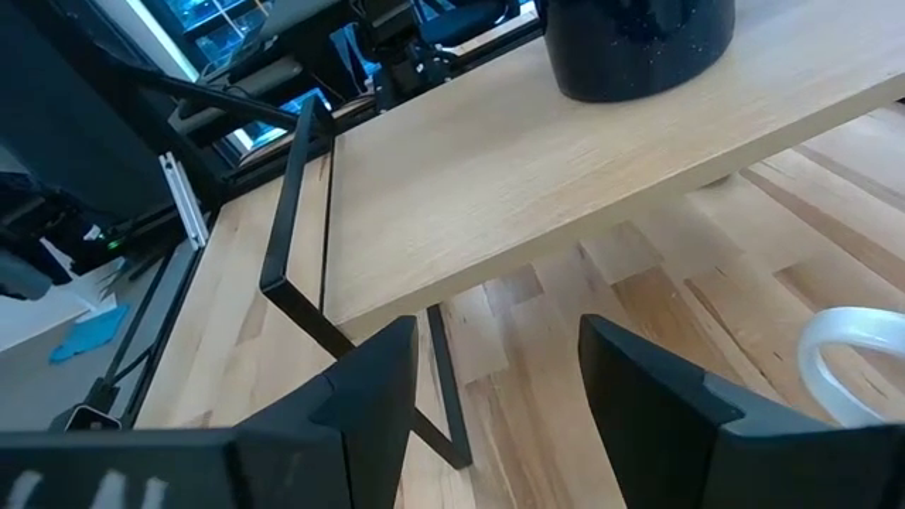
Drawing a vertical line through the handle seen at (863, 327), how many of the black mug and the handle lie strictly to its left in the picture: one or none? One.
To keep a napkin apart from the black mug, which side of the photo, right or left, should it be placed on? Left.
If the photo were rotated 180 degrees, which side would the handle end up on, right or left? Left.
